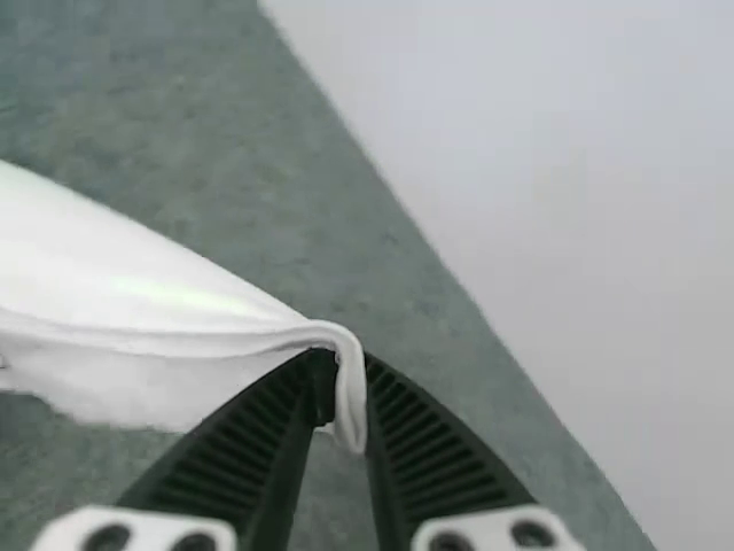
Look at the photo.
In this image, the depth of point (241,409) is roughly 10.3 centimetres.
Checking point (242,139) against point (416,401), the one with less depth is point (416,401).
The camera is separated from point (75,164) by 30.7 centimetres.
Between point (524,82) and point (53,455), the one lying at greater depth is point (524,82).
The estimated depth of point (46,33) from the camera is 31.4 centimetres.
